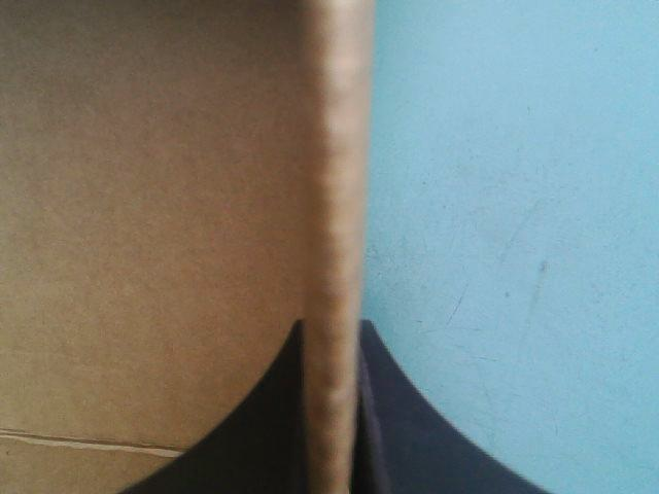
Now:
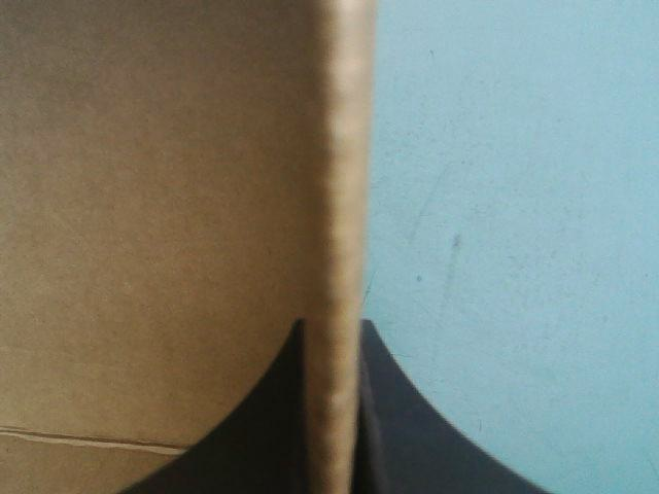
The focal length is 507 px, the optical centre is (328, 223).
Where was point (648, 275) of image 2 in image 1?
out of view
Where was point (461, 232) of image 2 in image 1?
[548, 259]
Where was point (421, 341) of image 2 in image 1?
[506, 348]
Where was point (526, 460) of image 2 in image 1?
[599, 468]
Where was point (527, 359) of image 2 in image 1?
[604, 377]
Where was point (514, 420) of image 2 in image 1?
[589, 430]
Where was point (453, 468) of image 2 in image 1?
on the gripper
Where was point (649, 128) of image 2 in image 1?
out of view
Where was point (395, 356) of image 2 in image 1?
[482, 359]
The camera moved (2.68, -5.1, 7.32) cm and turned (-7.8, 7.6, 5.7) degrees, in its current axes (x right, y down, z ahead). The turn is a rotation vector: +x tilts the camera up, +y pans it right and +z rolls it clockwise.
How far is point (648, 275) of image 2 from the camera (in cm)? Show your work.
Same point in image 1: out of view, so can't triangulate
Estimated depth ≈ 36.0 cm
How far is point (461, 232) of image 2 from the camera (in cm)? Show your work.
Same point in image 1: (548, 259)
Lens distortion: small
With the camera's turn undone = (548, 259) rotated by (7.8, -7.6, -5.7) degrees = (471, 172)
Parallax in y = 172 - 232 = -60 px
Pixels from centre = 172 - 223 = -51 px
Depth = (focal length · move down - pixels from centre · move ahead) / parallax = (507 · (-5.1) - (-51) · 7.32) / (-60) = (-2585.7 - (-373.32)) / (-60) = -2212.38 / (-60) = 36.9 cm
